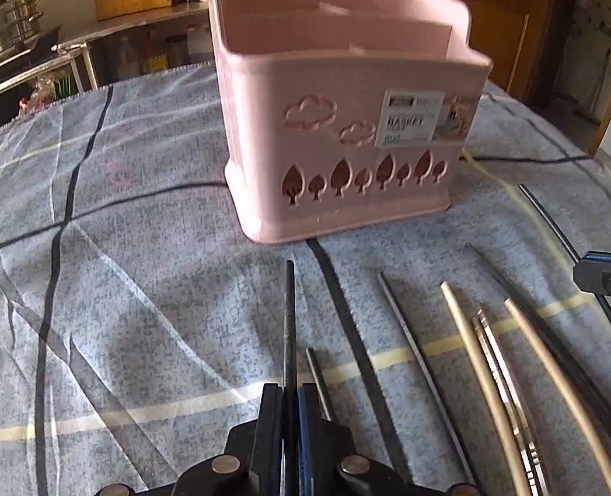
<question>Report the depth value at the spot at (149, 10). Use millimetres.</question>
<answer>1055 millimetres</answer>
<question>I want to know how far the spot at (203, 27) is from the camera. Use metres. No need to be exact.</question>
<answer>1.18 metres</answer>
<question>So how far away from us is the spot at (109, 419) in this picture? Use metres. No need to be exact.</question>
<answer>0.13 metres</answer>
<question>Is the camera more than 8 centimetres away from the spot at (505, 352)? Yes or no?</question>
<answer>Yes</answer>
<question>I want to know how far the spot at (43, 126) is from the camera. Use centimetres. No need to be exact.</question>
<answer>35 centimetres</answer>
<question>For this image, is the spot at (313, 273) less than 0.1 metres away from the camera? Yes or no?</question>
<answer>No</answer>
